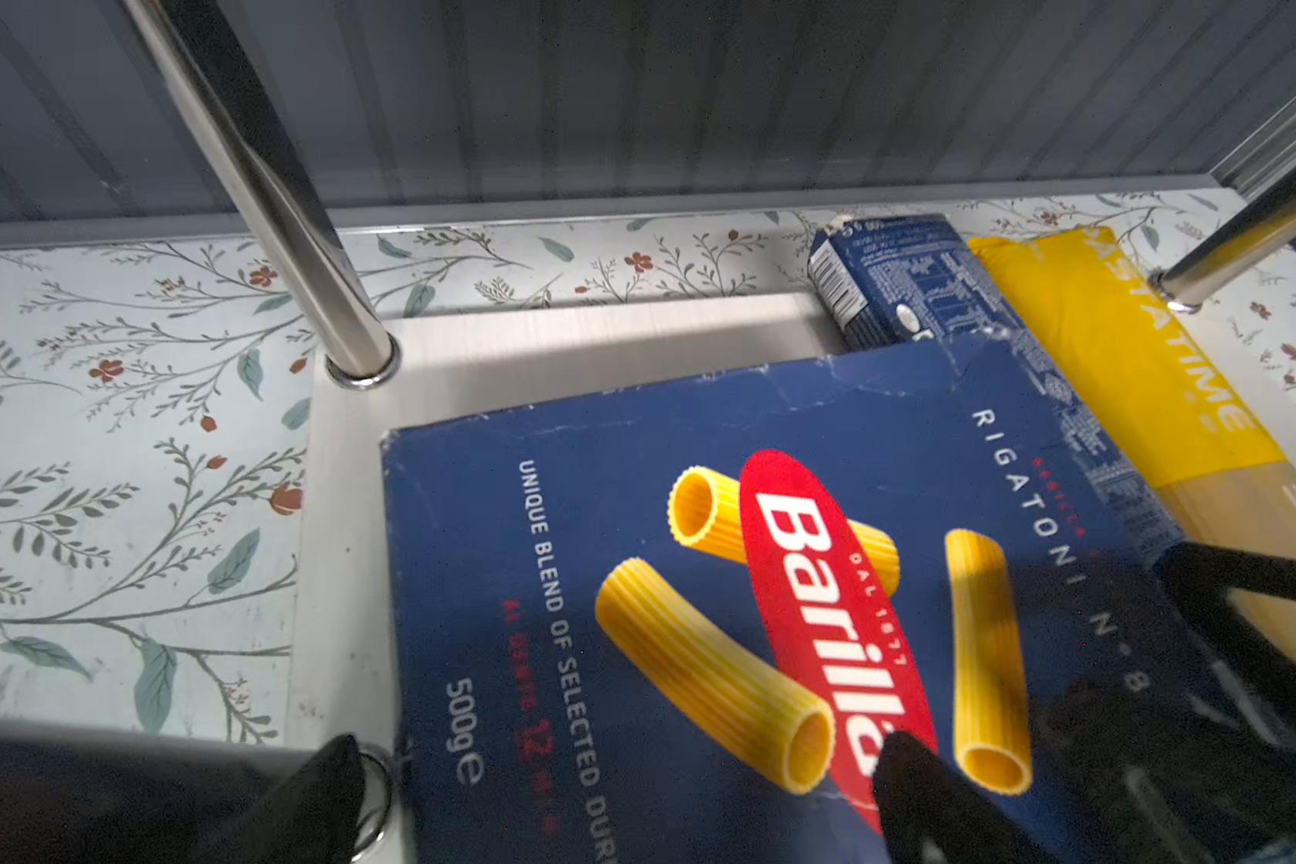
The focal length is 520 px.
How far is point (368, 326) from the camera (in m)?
0.204
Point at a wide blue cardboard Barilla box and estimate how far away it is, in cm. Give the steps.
Location: (680, 605)
Edge pixels: (400, 678), (1171, 609)
Size in pixels = √((1171 − 400)² + (678 − 609)²) = 774 px
Physical size ≈ 18.4 cm
Depth = focal length × physical size ÷ size in pixels = 520 × 18.4 ÷ 774 = 12.4 cm
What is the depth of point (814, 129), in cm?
40.0
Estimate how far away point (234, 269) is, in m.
0.318
